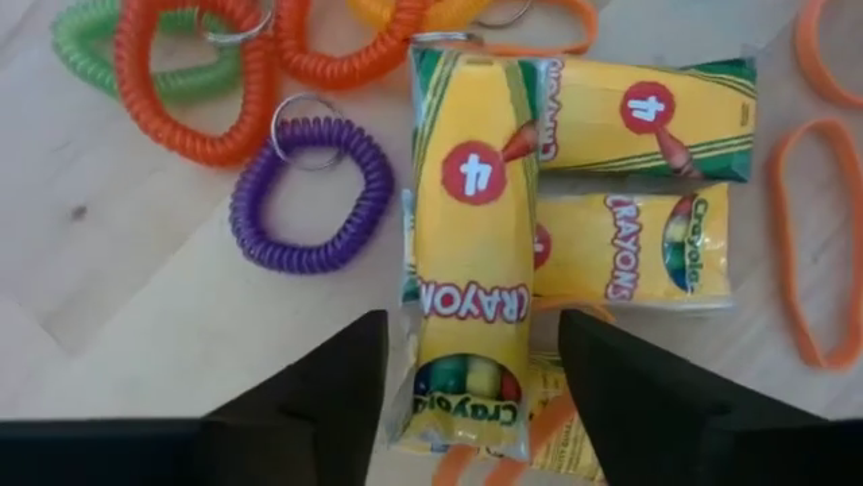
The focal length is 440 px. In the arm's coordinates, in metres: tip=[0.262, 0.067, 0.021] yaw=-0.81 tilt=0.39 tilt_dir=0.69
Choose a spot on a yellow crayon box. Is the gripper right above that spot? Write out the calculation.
Yellow crayon box: at (471, 243)
Where the gripper would land: (475, 323)
Gap right in the image ≈ -0.002 m
Gap up in the image ≈ 0.020 m
Image right, in the arm's axes = (cos(yaw), sin(yaw)) = (cos(-0.81), sin(-0.81)) = (0.689, -0.724)
Image up, in the arm's axes = (-sin(yaw), cos(yaw)) = (0.724, 0.689)
Move = gap right · image right + gap up · image up = -0.002 · (0.689, -0.724) + 0.020 · (0.724, 0.689) = (0.013, 0.015) m
Target = tip + move = (0.262, 0.067) + (0.013, 0.015) = (0.275, 0.082) m
Distance to move = √(0.013² + 0.015²) = 0.01985 m
Lined up (within 0.02 m)? 0.01985 < 0.02, so yes
